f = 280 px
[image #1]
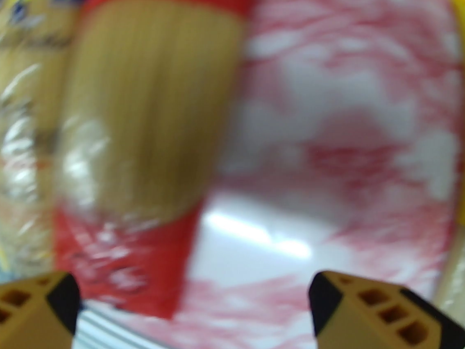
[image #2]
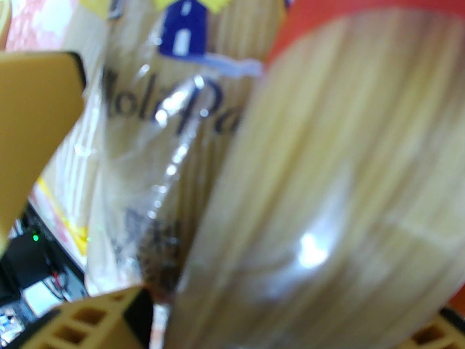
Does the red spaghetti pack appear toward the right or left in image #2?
right
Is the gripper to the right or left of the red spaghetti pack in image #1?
right
